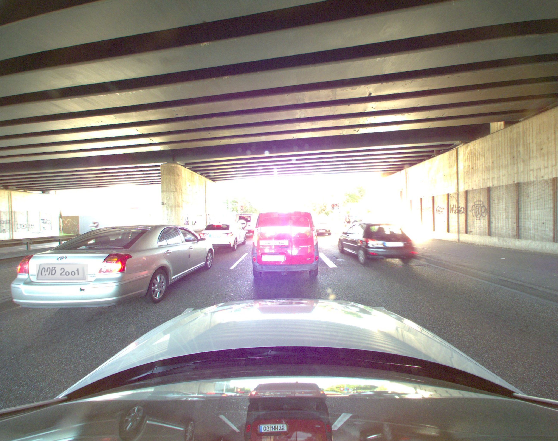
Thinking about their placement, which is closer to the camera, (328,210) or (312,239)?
(312,239)

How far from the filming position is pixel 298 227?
17.1ft

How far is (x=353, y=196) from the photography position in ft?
230

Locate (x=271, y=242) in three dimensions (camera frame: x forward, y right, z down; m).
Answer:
(5.19, -0.29, 0.57)

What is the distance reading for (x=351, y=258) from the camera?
26.1ft

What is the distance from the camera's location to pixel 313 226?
17.3 ft

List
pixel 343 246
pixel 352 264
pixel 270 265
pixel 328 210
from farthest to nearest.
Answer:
pixel 328 210
pixel 343 246
pixel 352 264
pixel 270 265

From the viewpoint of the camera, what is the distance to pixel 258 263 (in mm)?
5203

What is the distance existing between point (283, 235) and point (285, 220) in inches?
15.1

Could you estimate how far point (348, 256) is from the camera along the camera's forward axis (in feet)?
27.4

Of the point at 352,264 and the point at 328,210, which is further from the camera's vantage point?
the point at 328,210

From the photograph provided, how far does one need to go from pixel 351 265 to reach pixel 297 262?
2.51m

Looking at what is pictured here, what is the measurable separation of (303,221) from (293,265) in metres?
1.10

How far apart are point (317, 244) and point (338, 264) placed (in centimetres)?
224

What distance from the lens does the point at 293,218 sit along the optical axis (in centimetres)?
525

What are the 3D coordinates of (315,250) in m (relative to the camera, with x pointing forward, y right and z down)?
(5.20, 0.82, 0.78)

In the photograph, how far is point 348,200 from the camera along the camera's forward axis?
6795 centimetres

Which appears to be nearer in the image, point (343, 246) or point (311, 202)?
point (343, 246)

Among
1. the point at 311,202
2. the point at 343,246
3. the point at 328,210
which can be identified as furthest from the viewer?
the point at 328,210

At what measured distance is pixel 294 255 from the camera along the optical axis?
5.20m

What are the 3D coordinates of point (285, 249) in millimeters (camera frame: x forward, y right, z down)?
(5167, 58, 749)

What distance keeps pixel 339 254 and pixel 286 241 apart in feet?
14.5

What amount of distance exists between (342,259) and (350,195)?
6416 cm
